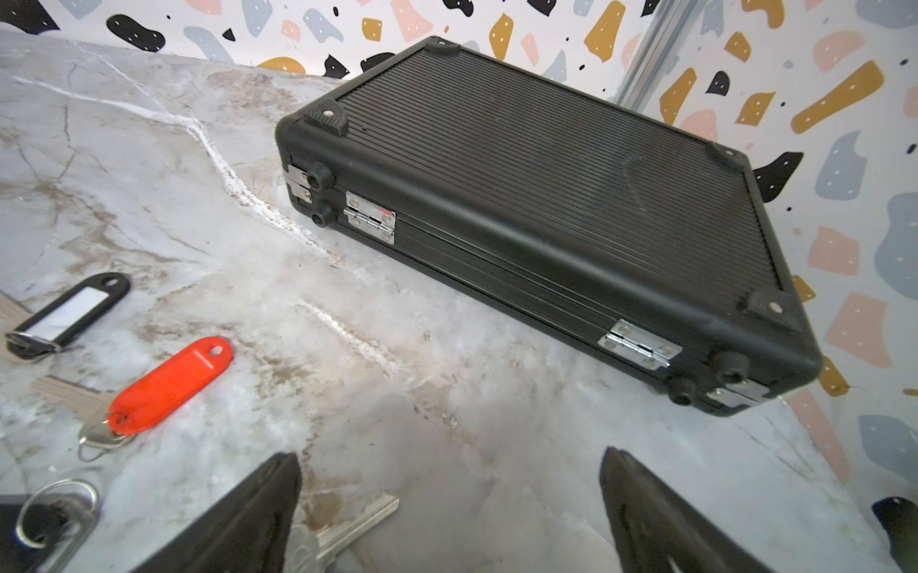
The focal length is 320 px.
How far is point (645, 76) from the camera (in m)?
0.39
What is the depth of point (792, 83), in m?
0.26
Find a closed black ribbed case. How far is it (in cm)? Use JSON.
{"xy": [546, 198], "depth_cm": 17.8}
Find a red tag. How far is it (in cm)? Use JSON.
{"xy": [172, 382], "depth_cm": 14.6}
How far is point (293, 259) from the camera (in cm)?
20.1
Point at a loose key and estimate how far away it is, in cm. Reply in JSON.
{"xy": [343, 530], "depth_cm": 12.8}
